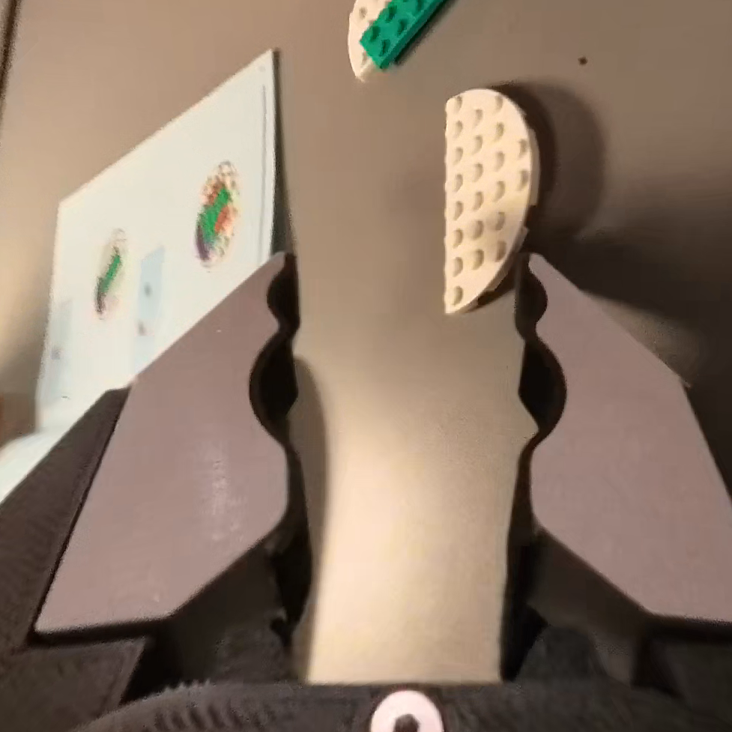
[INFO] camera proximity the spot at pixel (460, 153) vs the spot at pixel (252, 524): The spot at pixel (252, 524).
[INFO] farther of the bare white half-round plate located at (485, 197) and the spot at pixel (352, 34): The spot at pixel (352, 34).
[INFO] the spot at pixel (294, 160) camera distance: 21.7 cm.
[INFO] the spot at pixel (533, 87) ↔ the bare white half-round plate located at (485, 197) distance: 3.3 cm.
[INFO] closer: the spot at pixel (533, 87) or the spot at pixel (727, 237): The spot at pixel (727, 237).
